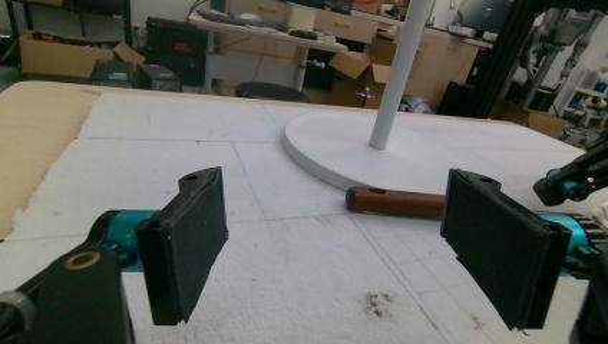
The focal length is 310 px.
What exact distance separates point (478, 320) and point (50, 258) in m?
0.225

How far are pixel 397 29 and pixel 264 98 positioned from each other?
1.997 metres

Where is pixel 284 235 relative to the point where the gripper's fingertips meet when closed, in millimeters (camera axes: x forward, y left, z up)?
(88, 22, -34)

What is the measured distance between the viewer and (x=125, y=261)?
7.2 centimetres

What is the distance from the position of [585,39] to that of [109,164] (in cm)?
410.0

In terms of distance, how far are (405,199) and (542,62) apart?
3710mm

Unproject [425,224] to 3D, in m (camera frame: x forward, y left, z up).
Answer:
(0.245, -0.095, -0.041)

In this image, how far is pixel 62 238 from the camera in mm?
165

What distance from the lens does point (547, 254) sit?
6.3cm

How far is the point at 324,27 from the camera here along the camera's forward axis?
2606 mm

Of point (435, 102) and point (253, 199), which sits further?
point (435, 102)

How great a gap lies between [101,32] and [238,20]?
61.70 inches

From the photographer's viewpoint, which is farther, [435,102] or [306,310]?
[435,102]

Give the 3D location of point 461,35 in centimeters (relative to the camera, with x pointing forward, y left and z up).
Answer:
(317.8, -161.1, 140.8)

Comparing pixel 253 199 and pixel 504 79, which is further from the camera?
pixel 504 79

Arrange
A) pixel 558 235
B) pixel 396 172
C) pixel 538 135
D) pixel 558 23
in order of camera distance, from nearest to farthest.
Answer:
pixel 558 235, pixel 396 172, pixel 538 135, pixel 558 23

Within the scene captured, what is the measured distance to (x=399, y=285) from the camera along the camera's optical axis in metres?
0.182

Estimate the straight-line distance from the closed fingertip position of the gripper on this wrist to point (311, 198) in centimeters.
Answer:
13.4

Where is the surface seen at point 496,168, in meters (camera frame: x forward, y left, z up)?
(0.396, -0.246, 0.005)

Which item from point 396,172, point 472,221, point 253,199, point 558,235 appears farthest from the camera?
point 396,172

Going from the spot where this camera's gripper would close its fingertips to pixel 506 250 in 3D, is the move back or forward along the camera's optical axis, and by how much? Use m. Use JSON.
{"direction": "back", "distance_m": 0.040}

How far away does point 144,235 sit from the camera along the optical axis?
0.210 ft

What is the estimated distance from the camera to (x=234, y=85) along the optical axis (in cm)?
208.8

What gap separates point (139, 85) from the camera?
1.510 metres

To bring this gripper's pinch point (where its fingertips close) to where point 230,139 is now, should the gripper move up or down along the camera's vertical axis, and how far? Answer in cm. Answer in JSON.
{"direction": "up", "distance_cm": 4.0}

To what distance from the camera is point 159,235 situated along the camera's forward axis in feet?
0.209

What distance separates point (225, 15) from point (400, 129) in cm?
155.8
